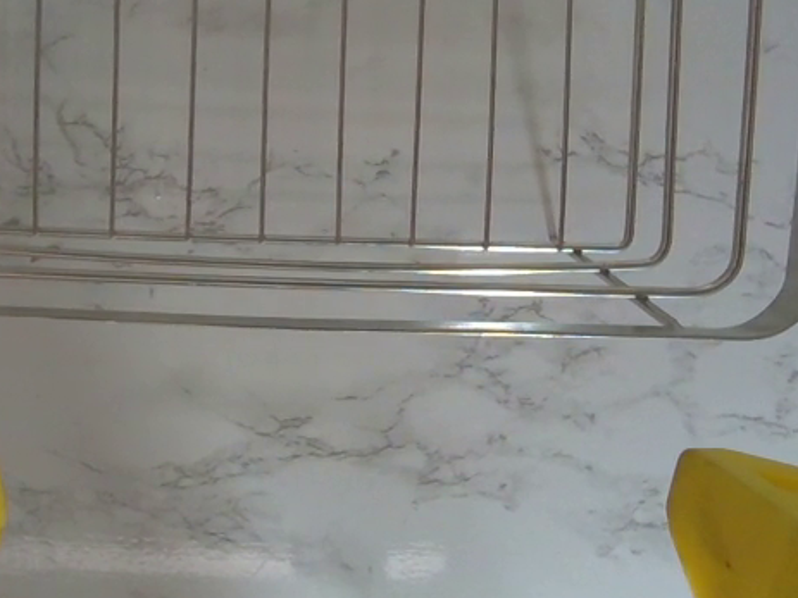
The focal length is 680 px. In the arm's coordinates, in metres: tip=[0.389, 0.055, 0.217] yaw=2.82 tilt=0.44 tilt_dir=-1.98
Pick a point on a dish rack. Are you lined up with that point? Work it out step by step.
Dish rack: at (307, 111)
Where the gripper would land: (319, 305)
Offset right in the picture ≈ -0.005 m
Offset up in the picture ≈ 0.085 m
Picture right, in the arm's axes = (cos(yaw), sin(yaw)) = (cos(2.82), sin(2.82)) = (-0.949, 0.316)
Picture up, in the arm's axes = (-sin(yaw), cos(yaw)) = (-0.316, -0.949)
Move = offset right * picture right + offset up * picture up = -0.005 * (-0.949, 0.316) + 0.085 * (-0.316, -0.949) = (-0.022, -0.082) m
Goal = tip + move = (0.389, 0.055) + (-0.022, -0.082) = (0.367, -0.027) m
Distance to move = sqrt((-0.022)^2 + (-0.082)^2) = 0.085 m
Lined up (within 0.02 m)? 0.085 >= 0.02, so no
